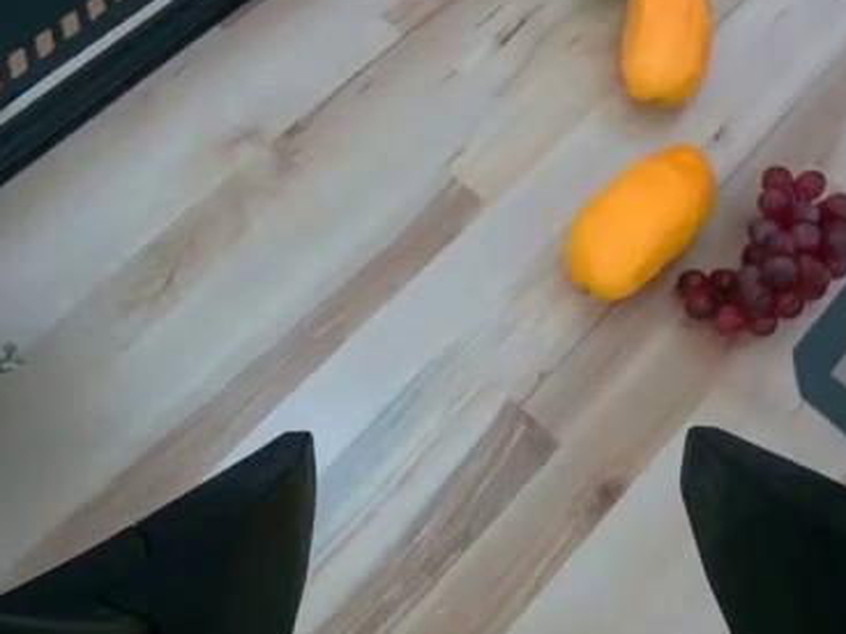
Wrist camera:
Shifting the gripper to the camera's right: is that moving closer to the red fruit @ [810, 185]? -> Yes.
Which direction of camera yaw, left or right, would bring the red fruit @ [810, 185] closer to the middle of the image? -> Right.
